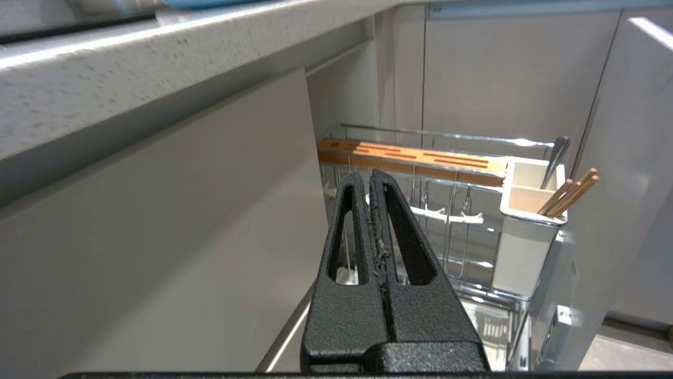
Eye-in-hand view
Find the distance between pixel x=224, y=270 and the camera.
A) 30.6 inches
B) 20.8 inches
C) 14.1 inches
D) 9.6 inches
C
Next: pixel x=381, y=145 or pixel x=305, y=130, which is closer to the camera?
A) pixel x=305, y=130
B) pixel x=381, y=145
A
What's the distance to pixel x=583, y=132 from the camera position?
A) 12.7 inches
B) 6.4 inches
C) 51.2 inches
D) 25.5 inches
D
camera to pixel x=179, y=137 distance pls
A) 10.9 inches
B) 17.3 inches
A
